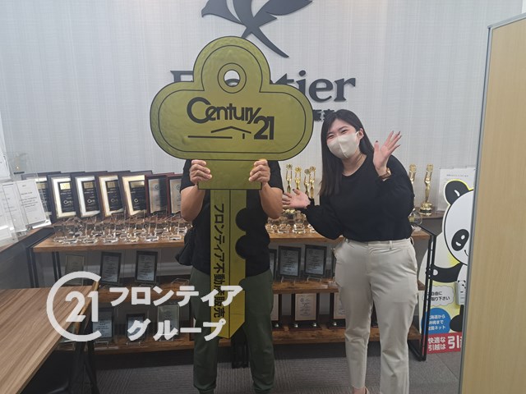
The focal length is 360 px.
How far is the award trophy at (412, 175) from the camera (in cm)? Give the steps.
Edges: (412, 164), (414, 229)
Real span ≈ 47.6 cm
Apparent span = √((414 − 412)² + (229 − 164)²) = 65 px
Distance = focal length × real span / apparent span = 360 × 47.6 / 65 = 263.6 cm
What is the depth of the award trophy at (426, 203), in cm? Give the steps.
Edges: (427, 164), (427, 215)
Real span ≈ 37.3 cm
Apparent span = 215 − 164 = 51 px
Distance = focal length × real span / apparent span = 360 × 37.3 / 51 = 263.3 cm
